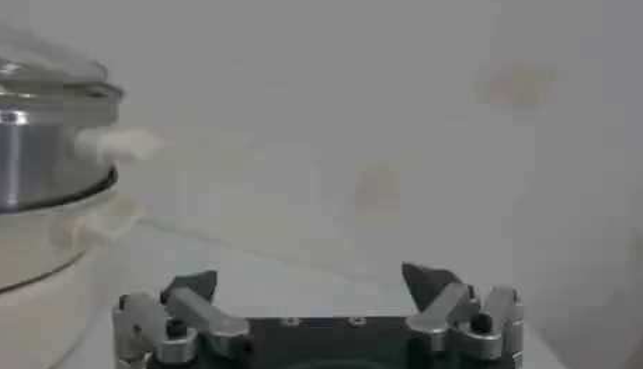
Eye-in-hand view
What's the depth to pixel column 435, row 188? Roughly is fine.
Around 65 cm.
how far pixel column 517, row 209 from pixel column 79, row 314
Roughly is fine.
I'd say 55 cm.
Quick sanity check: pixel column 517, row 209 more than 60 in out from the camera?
no
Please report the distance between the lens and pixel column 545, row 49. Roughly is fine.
60 cm or so.
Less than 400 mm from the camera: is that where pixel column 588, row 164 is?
no
